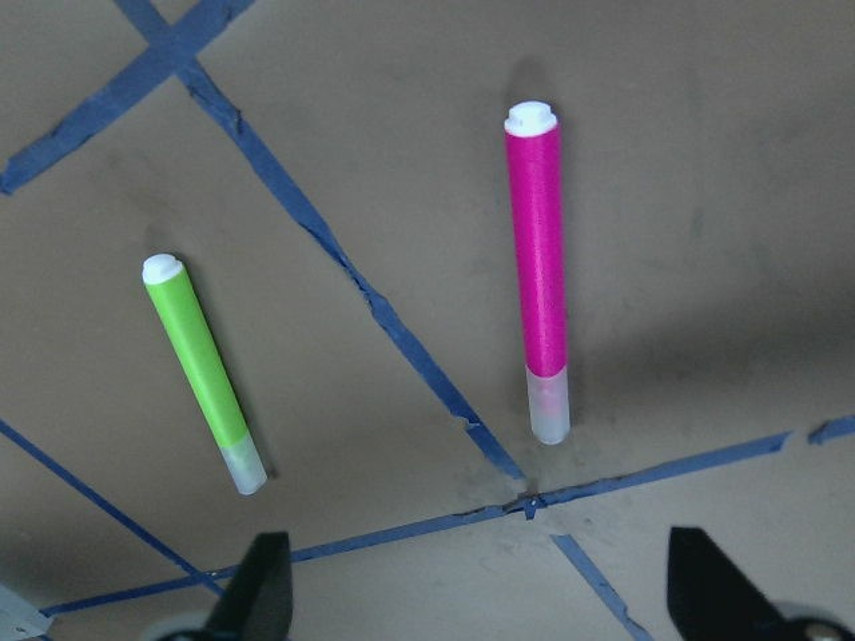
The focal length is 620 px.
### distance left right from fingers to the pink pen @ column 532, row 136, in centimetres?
right by 1.7 cm

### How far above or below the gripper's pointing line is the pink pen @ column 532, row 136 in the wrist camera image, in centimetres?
up by 10.9 cm

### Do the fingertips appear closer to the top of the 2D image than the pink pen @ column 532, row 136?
no

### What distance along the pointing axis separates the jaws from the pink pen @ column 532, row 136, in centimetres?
2.5 cm

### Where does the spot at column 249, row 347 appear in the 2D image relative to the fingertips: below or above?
above

